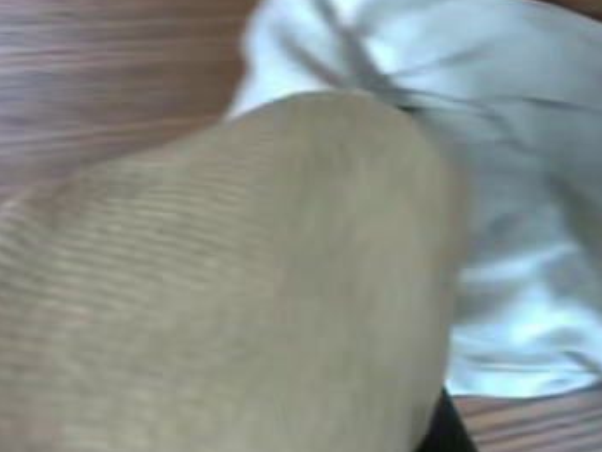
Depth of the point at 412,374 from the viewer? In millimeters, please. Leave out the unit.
80
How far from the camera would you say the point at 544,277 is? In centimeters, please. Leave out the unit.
17.5
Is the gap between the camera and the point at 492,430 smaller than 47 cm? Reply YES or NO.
YES
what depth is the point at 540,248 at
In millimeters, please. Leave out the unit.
171
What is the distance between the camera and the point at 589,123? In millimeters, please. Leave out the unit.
158
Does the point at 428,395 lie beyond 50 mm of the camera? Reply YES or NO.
YES
